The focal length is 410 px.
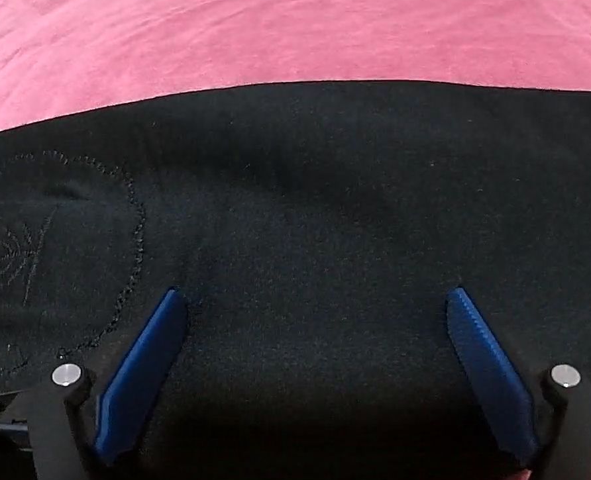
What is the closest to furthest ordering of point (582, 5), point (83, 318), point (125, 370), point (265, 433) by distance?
point (125, 370), point (265, 433), point (83, 318), point (582, 5)

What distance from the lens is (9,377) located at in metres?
0.109

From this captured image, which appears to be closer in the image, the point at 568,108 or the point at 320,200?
the point at 320,200

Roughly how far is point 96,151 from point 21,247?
2.19 inches

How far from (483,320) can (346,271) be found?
0.157 feet

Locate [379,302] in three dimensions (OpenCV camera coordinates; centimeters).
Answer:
(2.6, 1.9, 12.3)

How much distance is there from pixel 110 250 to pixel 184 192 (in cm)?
3.7

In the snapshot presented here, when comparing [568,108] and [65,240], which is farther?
[568,108]

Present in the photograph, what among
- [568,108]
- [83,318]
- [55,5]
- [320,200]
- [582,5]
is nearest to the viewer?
[83,318]

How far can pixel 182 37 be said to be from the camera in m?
0.281

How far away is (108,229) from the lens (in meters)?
0.145

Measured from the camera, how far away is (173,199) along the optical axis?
5.94 inches

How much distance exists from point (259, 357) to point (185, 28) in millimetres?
284

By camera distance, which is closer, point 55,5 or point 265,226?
point 265,226

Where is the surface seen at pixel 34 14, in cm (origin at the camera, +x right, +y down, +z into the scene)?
(-35.9, -28.7, 40.1)

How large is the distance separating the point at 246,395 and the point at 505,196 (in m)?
0.119

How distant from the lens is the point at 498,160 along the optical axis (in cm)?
15.6

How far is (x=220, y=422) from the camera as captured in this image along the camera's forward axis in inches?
4.04

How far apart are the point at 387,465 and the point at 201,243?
0.093 meters

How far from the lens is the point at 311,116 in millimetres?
166

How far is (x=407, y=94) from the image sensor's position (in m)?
0.180

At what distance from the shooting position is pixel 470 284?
0.126 meters

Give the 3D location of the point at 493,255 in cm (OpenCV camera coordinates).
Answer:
(6.9, 0.7, 13.2)
